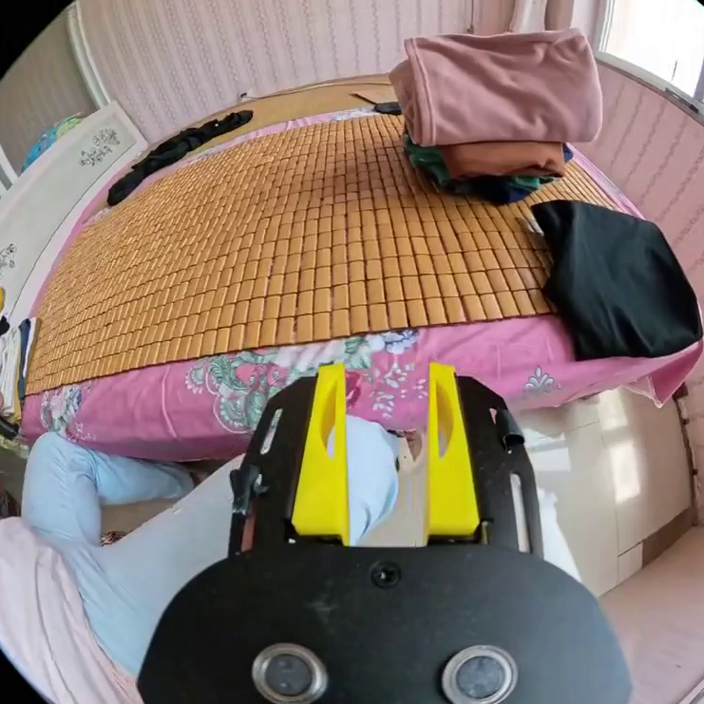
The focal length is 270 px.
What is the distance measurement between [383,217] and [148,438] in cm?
48.5

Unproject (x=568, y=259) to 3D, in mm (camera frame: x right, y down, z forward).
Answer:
(273, -123, 258)

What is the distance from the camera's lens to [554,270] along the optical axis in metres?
0.269

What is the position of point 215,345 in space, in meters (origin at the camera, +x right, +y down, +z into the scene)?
(-0.181, -0.010, 0.331)

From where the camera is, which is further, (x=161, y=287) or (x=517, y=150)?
(x=161, y=287)

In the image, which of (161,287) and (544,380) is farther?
(161,287)

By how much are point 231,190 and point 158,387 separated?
0.463m

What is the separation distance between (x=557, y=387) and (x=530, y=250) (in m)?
0.198

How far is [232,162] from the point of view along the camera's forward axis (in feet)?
1.997

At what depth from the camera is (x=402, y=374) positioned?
10.93 inches

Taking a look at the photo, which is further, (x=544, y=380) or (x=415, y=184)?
(x=415, y=184)

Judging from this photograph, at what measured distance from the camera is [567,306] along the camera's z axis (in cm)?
24.9

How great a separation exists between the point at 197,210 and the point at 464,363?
646mm

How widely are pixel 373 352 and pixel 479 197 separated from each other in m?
0.334

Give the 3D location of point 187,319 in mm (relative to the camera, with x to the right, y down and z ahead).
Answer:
(-248, -50, 361)

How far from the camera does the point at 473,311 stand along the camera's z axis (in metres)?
0.287

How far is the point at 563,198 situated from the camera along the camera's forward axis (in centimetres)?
36.7

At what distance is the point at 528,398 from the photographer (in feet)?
0.929

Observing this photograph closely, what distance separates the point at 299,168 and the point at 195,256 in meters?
0.290

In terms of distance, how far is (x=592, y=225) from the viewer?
0.270 meters

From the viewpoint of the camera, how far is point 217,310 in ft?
1.161
